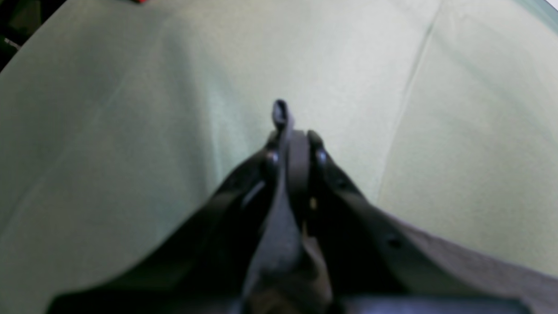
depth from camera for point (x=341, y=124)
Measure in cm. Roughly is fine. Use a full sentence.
The distance from the camera to point (x=341, y=124) is 23 centimetres.

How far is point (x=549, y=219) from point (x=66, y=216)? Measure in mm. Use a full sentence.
The distance from point (x=549, y=219) to point (x=66, y=216) is 409 millimetres.

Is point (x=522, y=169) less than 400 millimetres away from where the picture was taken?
Yes

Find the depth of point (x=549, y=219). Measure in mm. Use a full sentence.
The distance between the lens and point (x=549, y=219) is 218 millimetres.

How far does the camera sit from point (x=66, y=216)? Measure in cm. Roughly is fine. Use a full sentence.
From the viewpoint of this photo, point (x=66, y=216) is 19 centimetres away.

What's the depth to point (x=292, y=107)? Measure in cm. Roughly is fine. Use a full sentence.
From the lens, point (x=292, y=107) is about 24 centimetres away.

